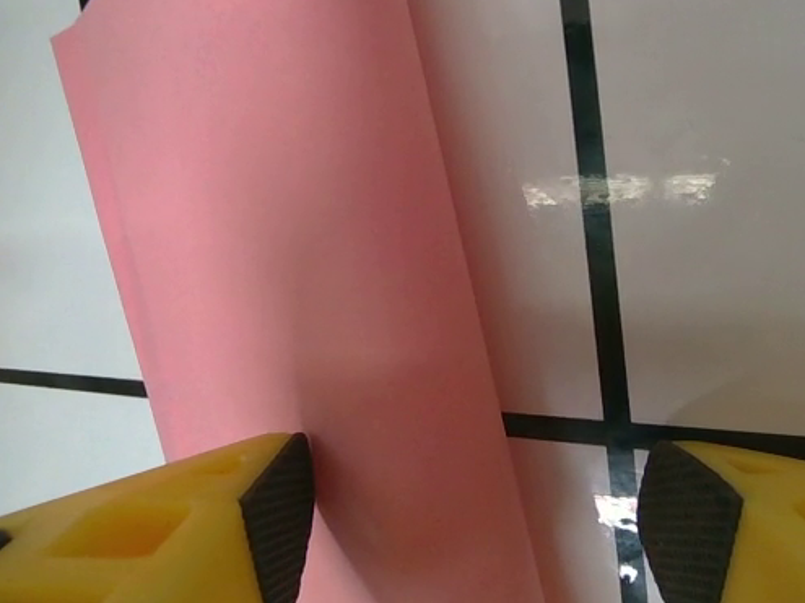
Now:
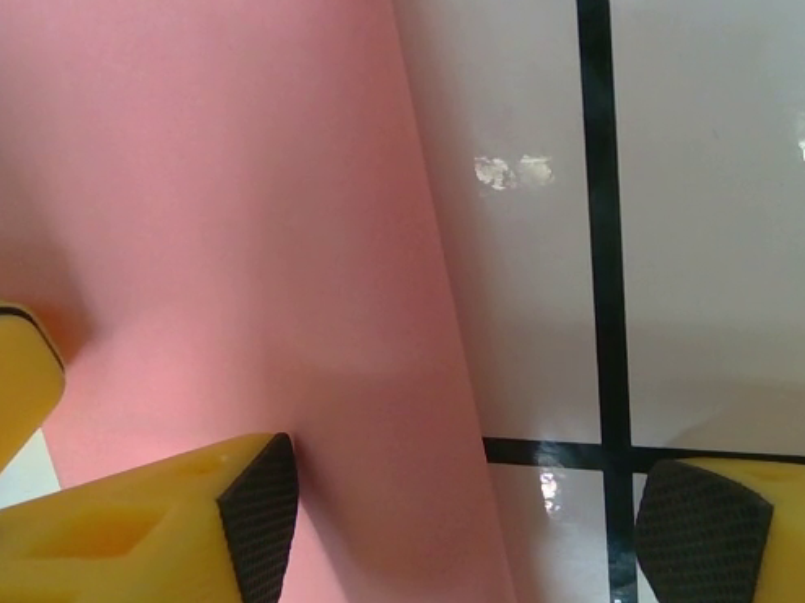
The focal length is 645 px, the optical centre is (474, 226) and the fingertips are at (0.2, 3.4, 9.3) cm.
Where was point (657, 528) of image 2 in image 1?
[652, 503]
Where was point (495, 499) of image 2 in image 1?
[514, 473]
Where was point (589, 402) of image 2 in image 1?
[591, 383]
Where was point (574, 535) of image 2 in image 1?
[584, 507]
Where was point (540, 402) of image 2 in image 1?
[550, 383]
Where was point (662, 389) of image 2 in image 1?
[656, 372]
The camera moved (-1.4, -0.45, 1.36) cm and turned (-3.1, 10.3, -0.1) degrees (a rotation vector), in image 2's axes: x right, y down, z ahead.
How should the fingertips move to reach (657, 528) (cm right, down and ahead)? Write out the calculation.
Match in image 1: (652, 503)
Lens distortion: small
With the camera's turn undone = (652, 503) rotated by (3.1, -10.3, 0.1) degrees = (529, 455)
Disparity in x = 529 - 657 = -128 px
Pixels from centre = 529 - 474 = 55 px
Depth = (focal length · move right - pixels from centre · move ahead) / disparity = (645 · (-1.4) - 55 · 1.36) / (-128) = (-903 - 74.8) / (-128) = -977.8 / (-128) = 7.6 cm
Right of the camera = (x - centre x) · depth / focal length = (657 - 474) · 7.6 / 645 = 2.2 cm
Down from the camera = (y - centre y) · depth / focal length = (528 - 226) · 7.6 / 645 = 3.6 cm
From the fingertips = (right, down, depth) - fingertips = (2.2, 3.6, 7.6) - (0.2, 3.4, 9.3) = (2.0, 0.2, -1.7) cm
Between the fingers? maybe
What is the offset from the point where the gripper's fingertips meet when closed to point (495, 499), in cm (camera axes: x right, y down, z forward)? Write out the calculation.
Match in image 1: (514, 473)
Lens distortion: small
With the camera's turn undone = (514, 473) rotated by (3.1, -10.3, 0.1) degrees = (398, 435)
Disparity in x = 398 - 495 = -97 px
Pixels from centre = 398 - 474 = -76 px
Depth = (focal length · move right - pixels from centre · move ahead) / disparity = (645 · (-1.4) - (-76) · 1.36) / (-97) = (-903 - (-103.36)) / (-97) = -799.64 / (-97) = 8.2 cm
Right of the camera = (x - centre x) · depth / focal length = (495 - 474) · 8.2 / 645 = 0.3 cm
Down from the camera = (y - centre y) · depth / focal length = (499 - 226) · 8.2 / 645 = 3.5 cm
From the fingertips = (right, down, depth) - fingertips = (0.3, 3.5, 8.2) - (0.2, 3.4, 9.3) = (0.1, 0.1, -1.1) cm
Between the fingers? yes
